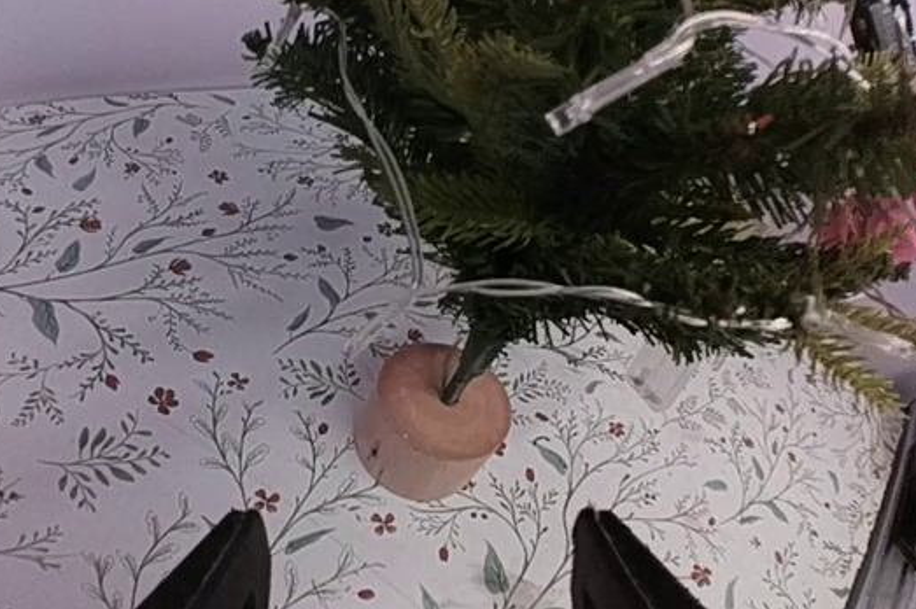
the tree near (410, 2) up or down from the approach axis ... up
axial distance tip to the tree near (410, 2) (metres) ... 0.086
